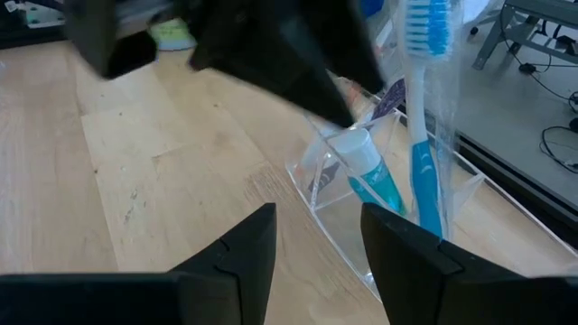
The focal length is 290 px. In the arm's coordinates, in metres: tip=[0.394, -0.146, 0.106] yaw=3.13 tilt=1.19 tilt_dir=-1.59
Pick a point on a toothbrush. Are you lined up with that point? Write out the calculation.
Toothbrush: pixel (424, 26)
Going straight down, the gripper lands at: (301, 321)
Error right in the picture ≈ 0.036 m
Error up in the picture ≈ 0.041 m
Picture right, in the arm's axes = (cos(yaw), sin(yaw)) = (cos(3.13), sin(3.13)) = (-1.000, 0.012)
Picture up, in the arm's axes = (-sin(yaw), cos(yaw)) = (-0.012, -1.000)
Move = error right × picture right + error up × picture up = 0.036 × (-1.000, 0.012) + 0.041 × (-0.012, -1.000) = (-0.036, -0.041) m
Goal = tip + move = (0.394, -0.146) + (-0.036, -0.041) = (0.358, -0.187) m
Length of the move = √((-0.036)² + (-0.041)²) = 0.055 m
Lined up (within 0.02 m)? 0.055 ≥ 0.02, so no
